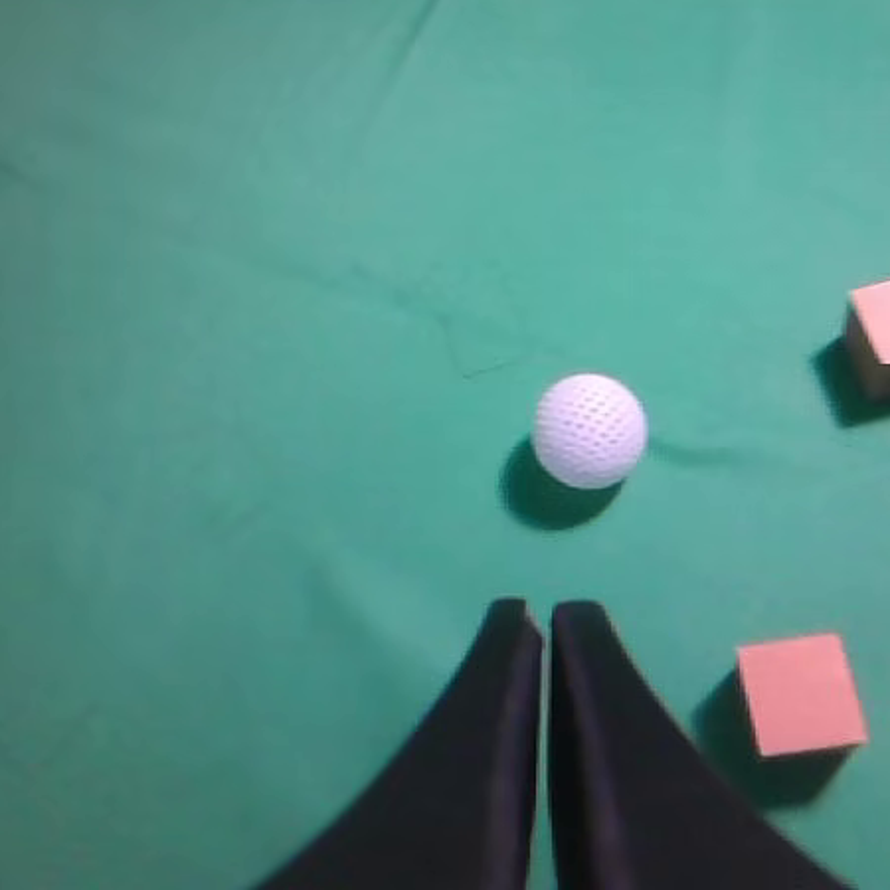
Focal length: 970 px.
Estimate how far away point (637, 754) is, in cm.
8.2
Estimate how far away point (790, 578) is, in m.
0.338
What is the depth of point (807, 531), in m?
0.345
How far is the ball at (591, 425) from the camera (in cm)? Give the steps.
True span ~ 4.0 cm
Endpoints: (579, 488), (602, 374)
Apparent span = sqrt((602 - 579)**2 + (488 - 374)**2) = 116 px
Depth = focal length * true span / apparent span = 970 * 4.0 / 116 = 33.4 cm
